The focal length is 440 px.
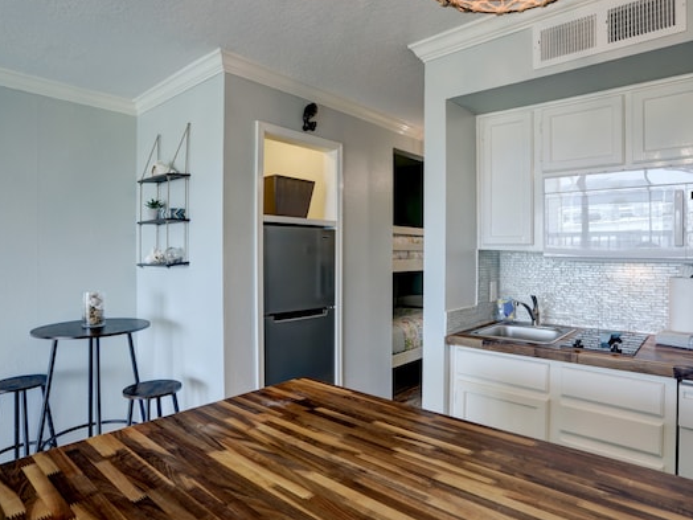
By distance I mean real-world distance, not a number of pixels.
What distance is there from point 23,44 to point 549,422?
3.39 meters

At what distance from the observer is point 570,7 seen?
1939 millimetres

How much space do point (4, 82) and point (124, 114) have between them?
2.39 ft

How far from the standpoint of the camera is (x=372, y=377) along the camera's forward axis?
142 inches

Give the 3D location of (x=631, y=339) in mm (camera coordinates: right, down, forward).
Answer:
(1474, 409, 2227)

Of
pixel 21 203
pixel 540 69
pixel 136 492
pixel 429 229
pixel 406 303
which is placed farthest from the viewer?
pixel 406 303

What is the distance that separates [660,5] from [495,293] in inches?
67.7

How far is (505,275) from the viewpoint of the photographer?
9.52 ft

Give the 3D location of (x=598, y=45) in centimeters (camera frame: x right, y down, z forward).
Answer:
(111, -94, 188)

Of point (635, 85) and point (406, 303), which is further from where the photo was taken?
point (406, 303)

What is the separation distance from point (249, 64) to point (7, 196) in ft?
5.75

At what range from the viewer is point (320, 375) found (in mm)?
3175

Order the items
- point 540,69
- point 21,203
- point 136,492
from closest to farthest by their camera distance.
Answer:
point 136,492, point 540,69, point 21,203

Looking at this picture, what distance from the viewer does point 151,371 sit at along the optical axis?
3319 millimetres

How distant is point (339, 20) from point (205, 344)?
1.99m

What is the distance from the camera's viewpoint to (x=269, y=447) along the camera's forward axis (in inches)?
44.0

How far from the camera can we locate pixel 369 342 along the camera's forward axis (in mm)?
3576

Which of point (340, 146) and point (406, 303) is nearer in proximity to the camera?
point (340, 146)

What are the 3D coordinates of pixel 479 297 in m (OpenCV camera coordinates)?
(0.83, 0.23, 2.71)

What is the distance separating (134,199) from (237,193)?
4.03 feet

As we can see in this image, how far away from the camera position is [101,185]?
329 cm

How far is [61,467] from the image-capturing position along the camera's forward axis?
1.05 m

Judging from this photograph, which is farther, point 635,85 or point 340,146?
point 340,146
